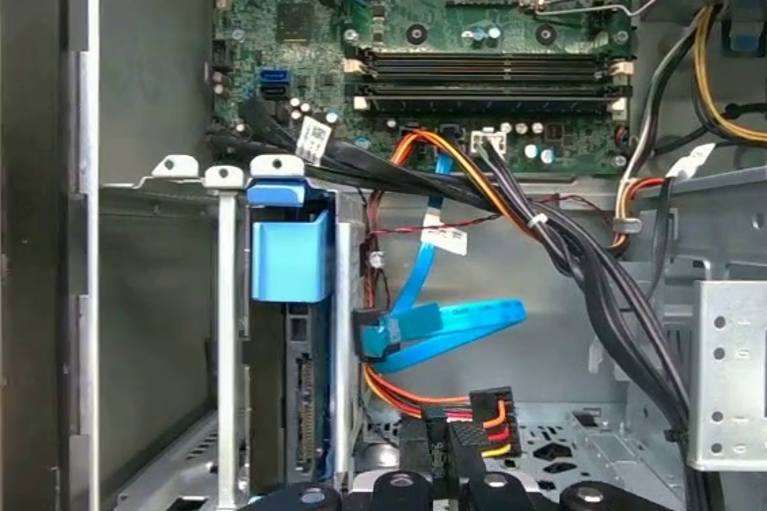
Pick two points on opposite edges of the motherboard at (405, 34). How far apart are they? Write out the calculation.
True size: about 24.3 cm
Endpoints: (215, 28), (631, 43)
Size in the image = sqrt((631 - 215)^2 + (43 - 28)^2) = 416 px
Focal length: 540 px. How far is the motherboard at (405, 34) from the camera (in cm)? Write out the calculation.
Distance = focal length * true size / size in the image = 540 * 24.3 / 416 = 31.5 cm
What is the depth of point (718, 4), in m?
0.295
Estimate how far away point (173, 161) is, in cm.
17.6
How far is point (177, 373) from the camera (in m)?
0.275
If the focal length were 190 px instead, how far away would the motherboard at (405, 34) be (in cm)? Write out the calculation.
Distance = focal length * true size / size in the image = 190 * 24.3 / 416 = 11.1 cm
